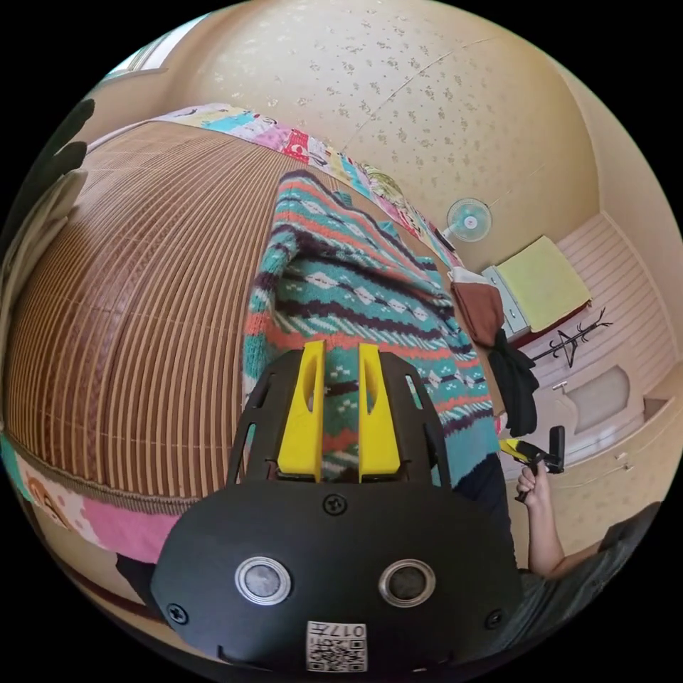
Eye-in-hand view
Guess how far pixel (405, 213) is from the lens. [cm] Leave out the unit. 111.7
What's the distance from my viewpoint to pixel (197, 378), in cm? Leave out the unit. 15.0
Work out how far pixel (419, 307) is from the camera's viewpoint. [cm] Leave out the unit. 45.0
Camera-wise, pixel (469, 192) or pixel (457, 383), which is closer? pixel (457, 383)
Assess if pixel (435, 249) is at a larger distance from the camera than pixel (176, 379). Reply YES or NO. YES
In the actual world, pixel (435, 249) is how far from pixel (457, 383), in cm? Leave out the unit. 110.0
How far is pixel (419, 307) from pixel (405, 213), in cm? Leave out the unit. 106.1
